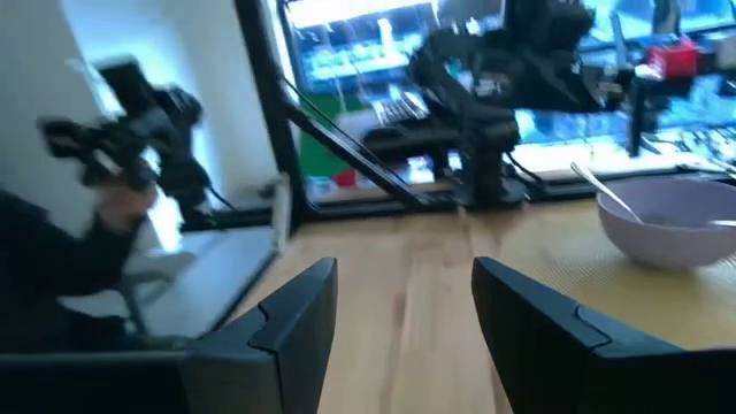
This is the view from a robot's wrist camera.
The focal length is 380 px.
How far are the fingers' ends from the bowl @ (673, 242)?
Roughly 39.8 centimeters.

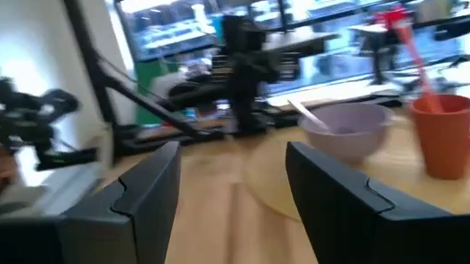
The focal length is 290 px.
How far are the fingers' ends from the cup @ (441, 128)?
Roughly 41.4 centimeters.

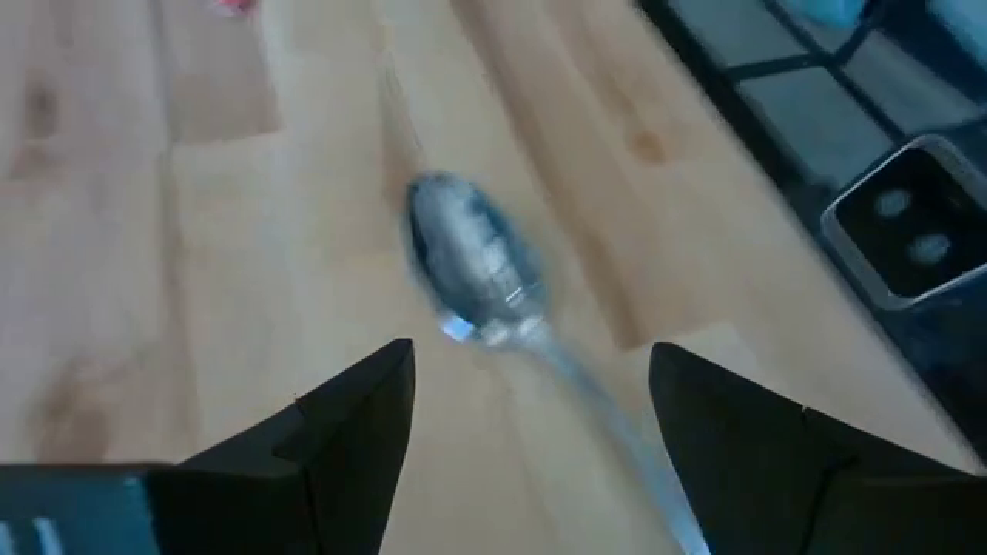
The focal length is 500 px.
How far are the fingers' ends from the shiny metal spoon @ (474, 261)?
Roughly 5.9 centimeters.

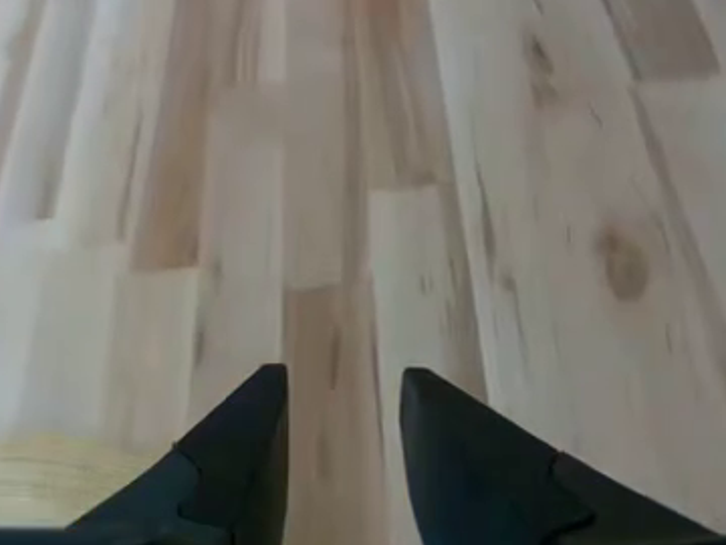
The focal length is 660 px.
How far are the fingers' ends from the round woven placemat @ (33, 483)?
Roughly 23.9 centimeters.

